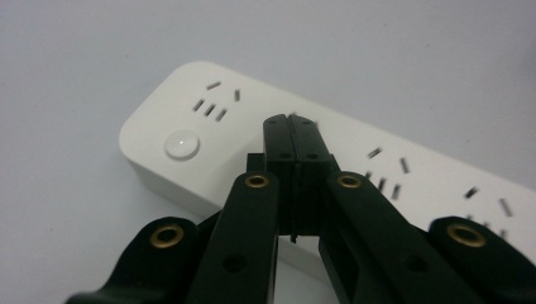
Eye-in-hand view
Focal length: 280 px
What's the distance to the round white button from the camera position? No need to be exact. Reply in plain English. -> Looking through the camera, the round white button is about 121 millimetres away.
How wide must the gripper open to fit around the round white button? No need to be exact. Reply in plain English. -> In reality, the round white button is 15 millimetres wide.
